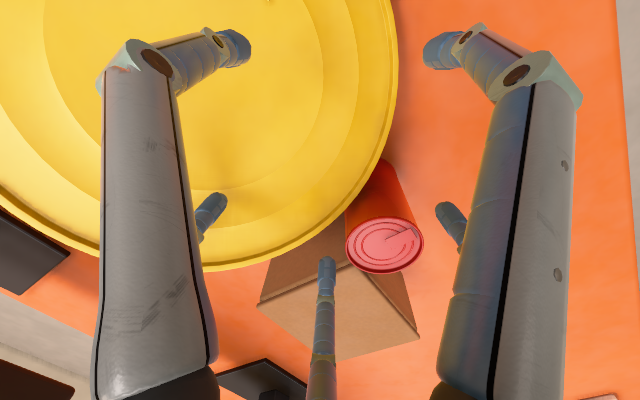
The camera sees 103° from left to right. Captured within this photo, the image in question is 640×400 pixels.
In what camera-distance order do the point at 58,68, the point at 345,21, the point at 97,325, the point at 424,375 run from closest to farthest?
the point at 97,325
the point at 58,68
the point at 345,21
the point at 424,375

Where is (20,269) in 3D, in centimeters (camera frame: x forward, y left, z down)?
(44.2, 51.9, 12.1)

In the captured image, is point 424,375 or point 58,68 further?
point 424,375

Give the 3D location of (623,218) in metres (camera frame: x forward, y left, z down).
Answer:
(0.333, -0.396, 0.024)

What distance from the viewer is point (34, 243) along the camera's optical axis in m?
0.403

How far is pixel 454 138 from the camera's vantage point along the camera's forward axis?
0.940 feet

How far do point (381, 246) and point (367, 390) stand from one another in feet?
2.088

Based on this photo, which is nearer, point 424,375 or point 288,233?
point 288,233

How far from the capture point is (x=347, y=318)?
30.5 centimetres

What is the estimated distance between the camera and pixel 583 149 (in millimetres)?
286

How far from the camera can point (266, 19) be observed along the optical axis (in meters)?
0.186

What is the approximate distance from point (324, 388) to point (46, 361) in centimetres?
421.4

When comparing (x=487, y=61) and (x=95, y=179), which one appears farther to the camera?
(x=95, y=179)

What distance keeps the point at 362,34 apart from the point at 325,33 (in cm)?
3.2

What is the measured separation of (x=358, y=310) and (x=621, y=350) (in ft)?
1.997

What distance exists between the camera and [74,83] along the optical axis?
16.2 centimetres

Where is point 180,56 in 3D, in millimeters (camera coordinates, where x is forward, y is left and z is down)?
(73, 40, -41)

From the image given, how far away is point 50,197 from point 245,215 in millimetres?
126

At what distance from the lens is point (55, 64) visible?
15.7 centimetres

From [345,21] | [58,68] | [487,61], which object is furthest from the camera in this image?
[345,21]

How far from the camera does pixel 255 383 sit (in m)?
0.651

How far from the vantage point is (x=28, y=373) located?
37.8 cm

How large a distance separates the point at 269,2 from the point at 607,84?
1.067 feet
